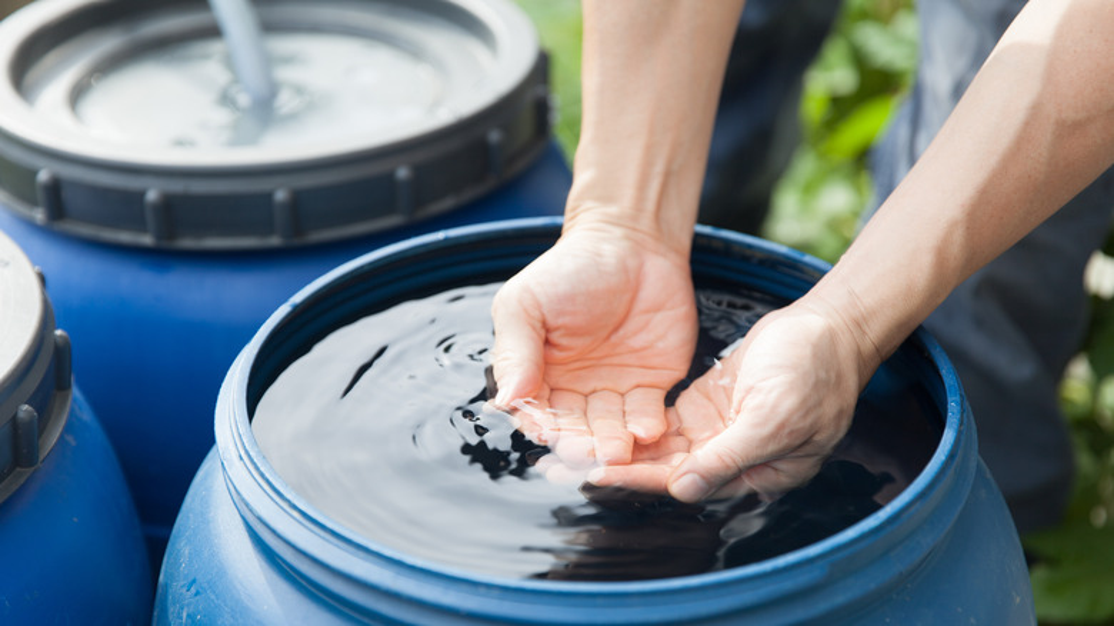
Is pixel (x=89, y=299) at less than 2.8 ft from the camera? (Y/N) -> N.
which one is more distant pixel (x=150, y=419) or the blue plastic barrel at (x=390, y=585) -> pixel (x=150, y=419)
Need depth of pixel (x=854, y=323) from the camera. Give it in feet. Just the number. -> 3.7
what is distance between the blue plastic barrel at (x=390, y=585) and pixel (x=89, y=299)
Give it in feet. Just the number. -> 1.6
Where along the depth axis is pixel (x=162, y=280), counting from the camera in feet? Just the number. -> 4.3
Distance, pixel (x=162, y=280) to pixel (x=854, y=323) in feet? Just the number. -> 1.7
